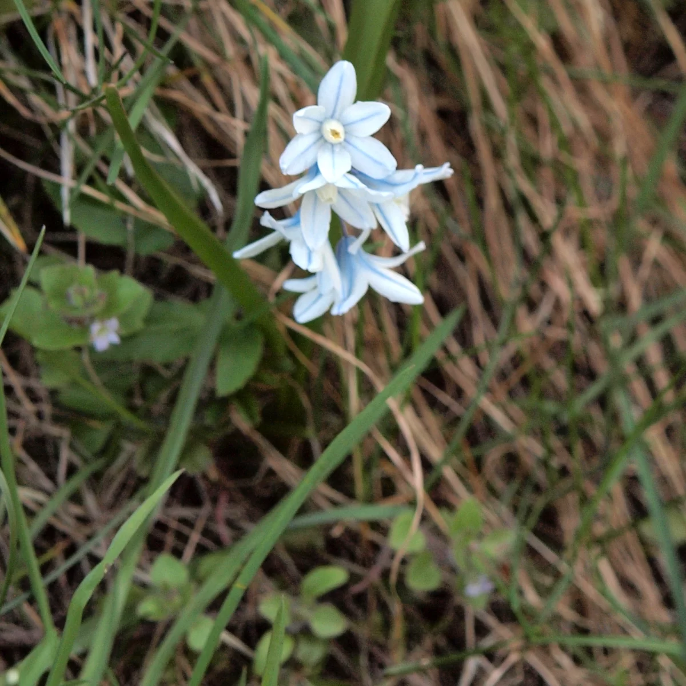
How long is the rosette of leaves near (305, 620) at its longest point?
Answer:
2.8 centimeters
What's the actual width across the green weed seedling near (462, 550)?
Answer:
2.1 centimeters
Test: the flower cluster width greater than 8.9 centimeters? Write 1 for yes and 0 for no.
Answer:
0
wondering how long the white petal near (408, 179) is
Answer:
1.4 centimeters
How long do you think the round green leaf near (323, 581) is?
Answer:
1.1 centimeters
